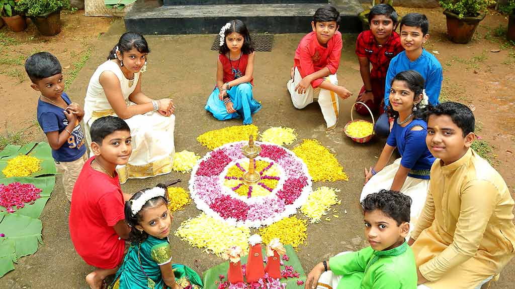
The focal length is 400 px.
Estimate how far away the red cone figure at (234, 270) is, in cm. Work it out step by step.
Edge pixels: (235, 262), (235, 283)
Actual size ~ 17.2 cm
Size in the image = 283 - 262 = 21 px
Distance from the camera = focal length * actual size / size in the image = 400 * 17.2 / 21 = 327.6 cm
